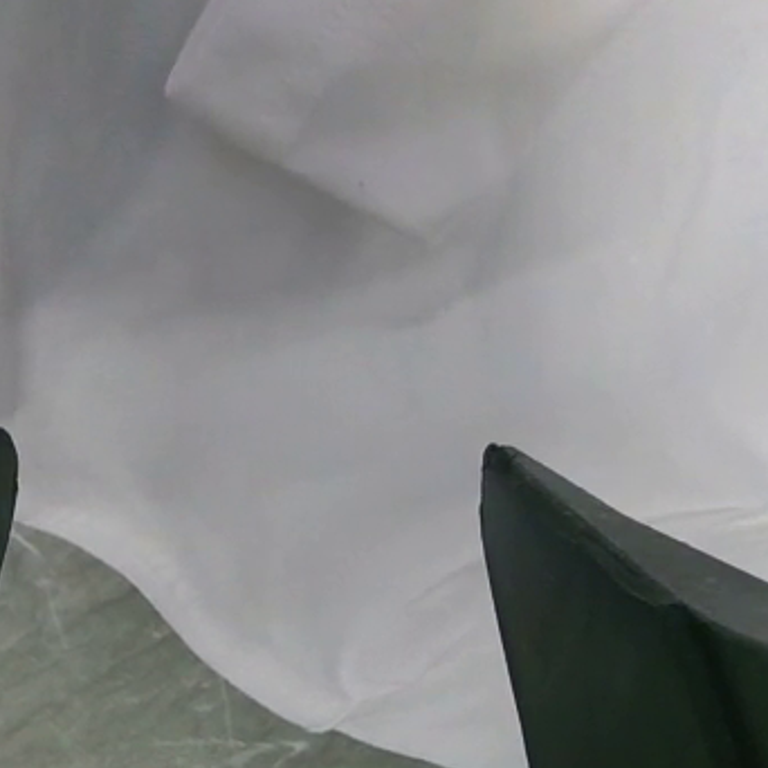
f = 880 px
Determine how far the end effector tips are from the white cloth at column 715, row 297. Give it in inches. The fingertips are 4.6 inches from the white cloth at column 715, row 297.
